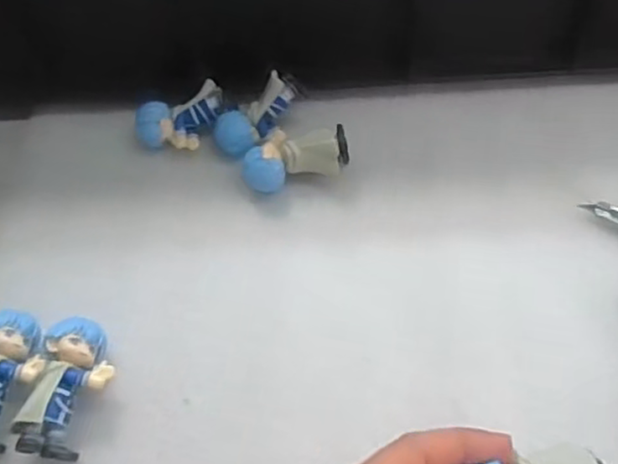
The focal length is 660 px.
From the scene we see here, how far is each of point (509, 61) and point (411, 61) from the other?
2.49 inches

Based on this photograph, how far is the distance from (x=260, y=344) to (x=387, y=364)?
2.55 inches

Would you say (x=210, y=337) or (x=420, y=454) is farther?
(x=210, y=337)

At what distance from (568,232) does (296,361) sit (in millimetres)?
160

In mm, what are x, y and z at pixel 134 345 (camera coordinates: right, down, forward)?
(-89, 55, 354)

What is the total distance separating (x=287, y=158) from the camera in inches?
15.05

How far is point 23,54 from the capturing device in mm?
411

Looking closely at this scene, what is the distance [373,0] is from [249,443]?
24.8cm

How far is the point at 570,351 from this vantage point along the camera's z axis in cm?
33.1

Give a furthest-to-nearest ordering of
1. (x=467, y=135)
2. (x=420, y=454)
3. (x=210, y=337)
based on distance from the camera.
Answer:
(x=467, y=135), (x=210, y=337), (x=420, y=454)

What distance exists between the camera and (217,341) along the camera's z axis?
0.351 m

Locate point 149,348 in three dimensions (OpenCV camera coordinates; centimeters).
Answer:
(-8.0, 5.6, 35.2)

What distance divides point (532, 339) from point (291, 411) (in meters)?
0.123

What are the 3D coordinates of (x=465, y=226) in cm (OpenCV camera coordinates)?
(8.8, -0.5, 37.0)

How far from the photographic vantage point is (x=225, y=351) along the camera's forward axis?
34.8cm

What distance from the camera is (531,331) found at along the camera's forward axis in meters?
0.339

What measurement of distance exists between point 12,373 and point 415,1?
284 millimetres

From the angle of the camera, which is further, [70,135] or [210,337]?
[70,135]

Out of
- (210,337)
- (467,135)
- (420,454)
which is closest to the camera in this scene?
(420,454)

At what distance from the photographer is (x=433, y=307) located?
0.352 meters

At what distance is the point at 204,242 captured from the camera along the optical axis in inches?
15.08

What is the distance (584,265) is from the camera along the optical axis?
1.144ft
